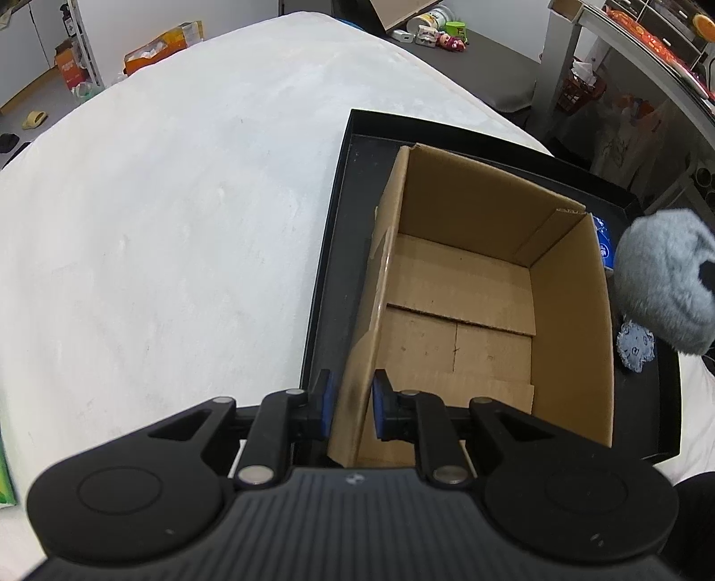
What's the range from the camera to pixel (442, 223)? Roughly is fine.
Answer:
10 inches.
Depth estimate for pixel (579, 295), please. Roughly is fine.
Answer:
7 inches.
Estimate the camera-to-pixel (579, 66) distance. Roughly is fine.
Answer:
19 inches.
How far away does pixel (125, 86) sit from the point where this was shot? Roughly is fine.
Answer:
14 inches.
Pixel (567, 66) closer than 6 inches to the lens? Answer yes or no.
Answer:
No.
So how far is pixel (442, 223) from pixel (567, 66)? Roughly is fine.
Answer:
16 inches.
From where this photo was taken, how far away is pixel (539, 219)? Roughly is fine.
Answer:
8 inches.
